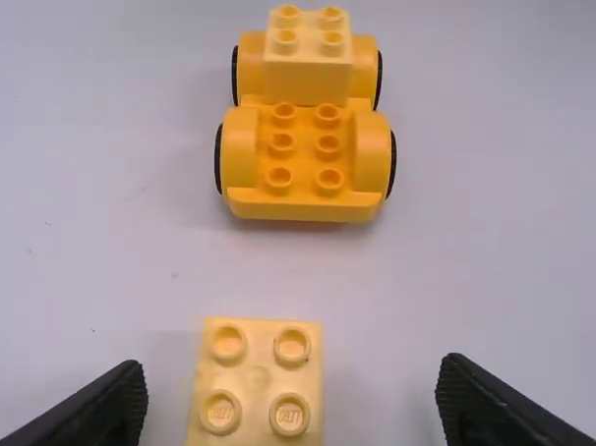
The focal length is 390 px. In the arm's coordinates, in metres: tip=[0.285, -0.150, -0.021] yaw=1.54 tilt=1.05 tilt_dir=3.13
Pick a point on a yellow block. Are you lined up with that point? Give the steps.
Yellow block: pixel (255, 402)
Going straight down, the gripper lands at: (291, 378)
Offset right in the picture ≈ -0.009 m
Offset up in the picture ≈ -0.006 m
Picture right, in the arm's axes = (cos(yaw), sin(yaw)) = (cos(1.54), sin(1.54)) = (0.031, 1.000)
Picture up, in the arm's axes = (-sin(yaw), cos(yaw)) = (-1.000, 0.031)
Move = offset right · picture right + offset up · picture up = -0.009 · (0.031, 1.000) + (-0.006) · (-1.000, 0.031) = (0.006, -0.009) m
Target = tip + move = (0.285, -0.150) + (0.006, -0.009) = (0.291, -0.159) m
Length of the move = √(0.006² + (-0.009)²) = 0.011 m
Lined up (within 0.02 m)? 0.011 < 0.02, so yes
